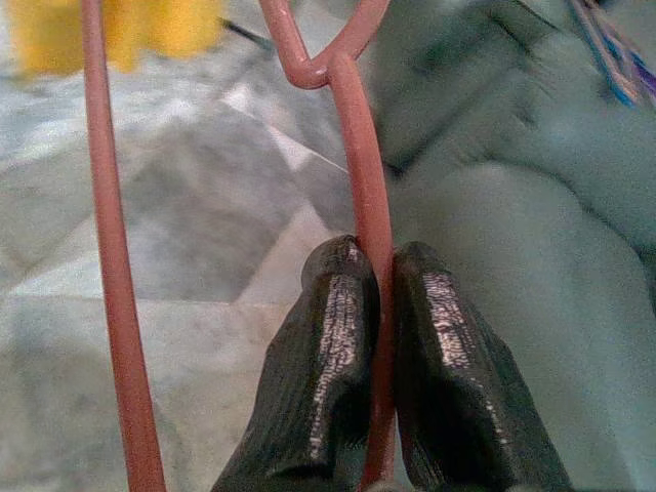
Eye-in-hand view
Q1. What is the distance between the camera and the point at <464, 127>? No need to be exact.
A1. Its depth is about 85 cm.

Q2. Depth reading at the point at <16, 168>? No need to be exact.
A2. Looks like 74 cm.

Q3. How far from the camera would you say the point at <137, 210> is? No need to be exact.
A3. Depth: 81 cm.

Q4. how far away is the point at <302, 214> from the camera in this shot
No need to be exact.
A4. Depth: 100 cm.

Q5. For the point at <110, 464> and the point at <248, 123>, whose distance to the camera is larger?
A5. The point at <248, 123> lies farther out.

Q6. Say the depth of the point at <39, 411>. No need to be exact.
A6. The depth is 61 cm.

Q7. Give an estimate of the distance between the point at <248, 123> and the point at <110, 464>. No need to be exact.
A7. It comes to 75 cm.

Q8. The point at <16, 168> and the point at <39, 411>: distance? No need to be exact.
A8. About 42 cm, straight-line.

